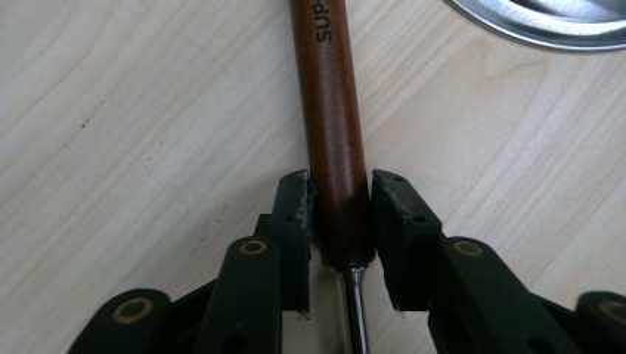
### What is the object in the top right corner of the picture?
It is a shiny, silver-coloured metal object with a rounded rim, only partly in view.

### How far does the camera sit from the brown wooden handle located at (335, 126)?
Somewhere near 88 mm.

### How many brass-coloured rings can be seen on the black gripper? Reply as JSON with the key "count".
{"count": 4}

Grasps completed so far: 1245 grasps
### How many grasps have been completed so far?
So far, 1245 grasps have been completed.

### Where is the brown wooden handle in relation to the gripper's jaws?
The brown wooden handle is between the gripper's black jaws.

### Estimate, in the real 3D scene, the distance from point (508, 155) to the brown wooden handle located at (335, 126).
Approximately 70 mm.

